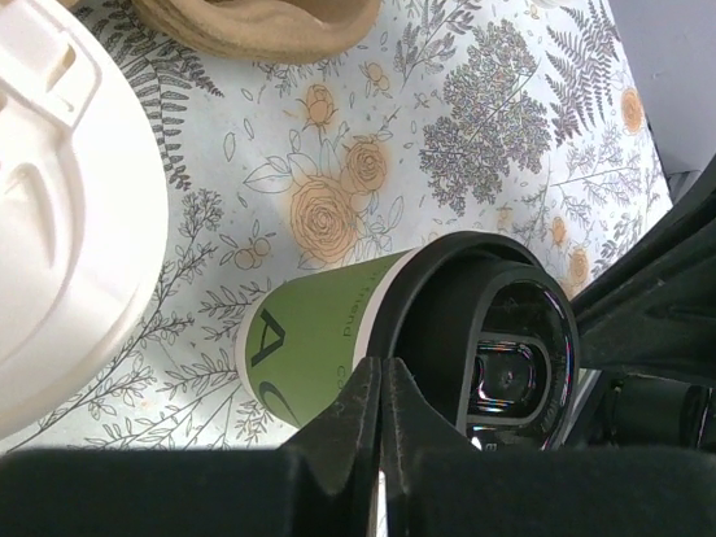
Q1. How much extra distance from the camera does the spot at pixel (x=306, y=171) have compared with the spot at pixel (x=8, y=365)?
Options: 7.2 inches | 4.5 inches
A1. 7.2 inches

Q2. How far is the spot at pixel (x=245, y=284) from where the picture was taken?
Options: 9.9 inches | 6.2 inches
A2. 9.9 inches

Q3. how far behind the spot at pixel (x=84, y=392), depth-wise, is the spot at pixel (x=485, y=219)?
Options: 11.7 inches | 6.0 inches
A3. 6.0 inches

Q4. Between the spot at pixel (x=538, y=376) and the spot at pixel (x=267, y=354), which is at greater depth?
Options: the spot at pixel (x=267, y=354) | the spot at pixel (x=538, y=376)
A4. the spot at pixel (x=267, y=354)

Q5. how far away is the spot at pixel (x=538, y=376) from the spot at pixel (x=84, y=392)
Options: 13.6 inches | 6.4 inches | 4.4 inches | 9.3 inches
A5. 6.4 inches

